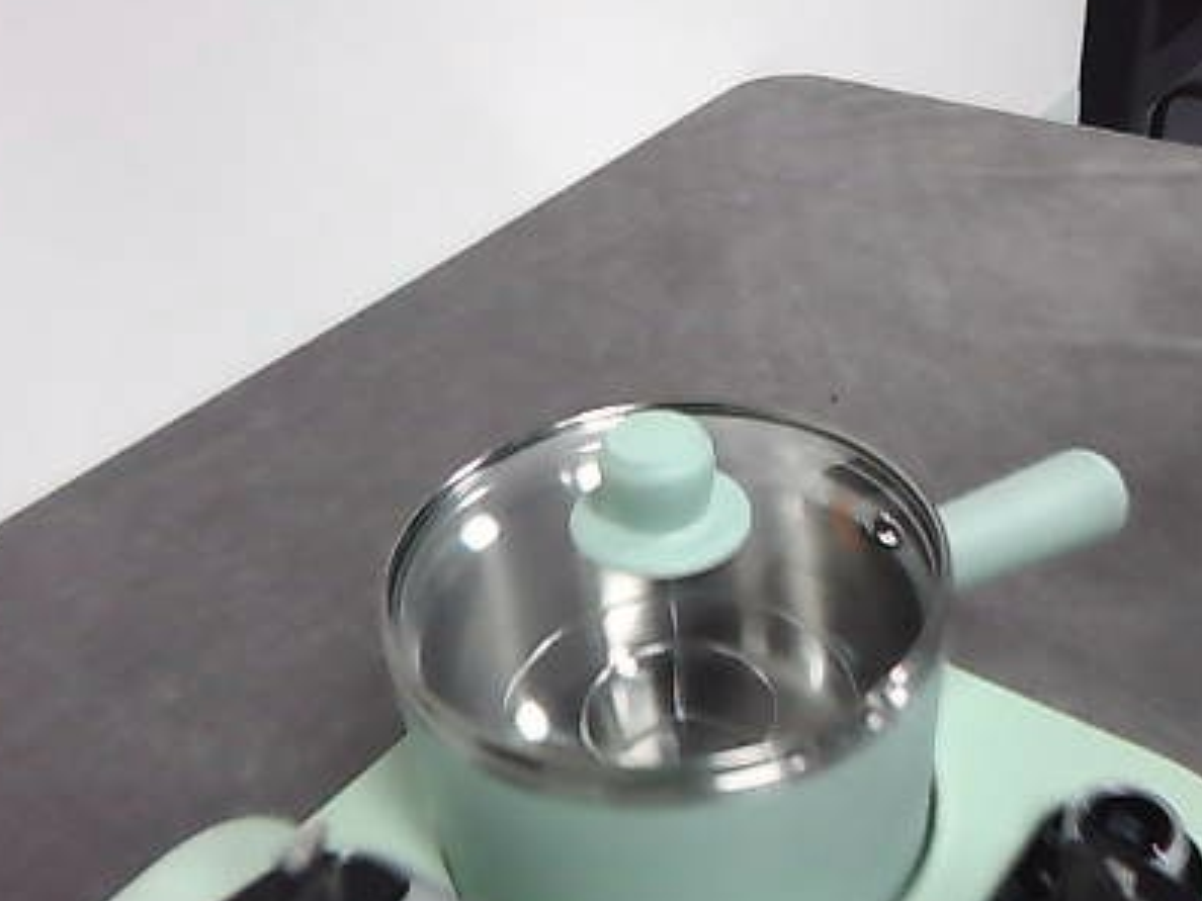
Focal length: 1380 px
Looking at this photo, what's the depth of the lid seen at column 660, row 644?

17.3 inches

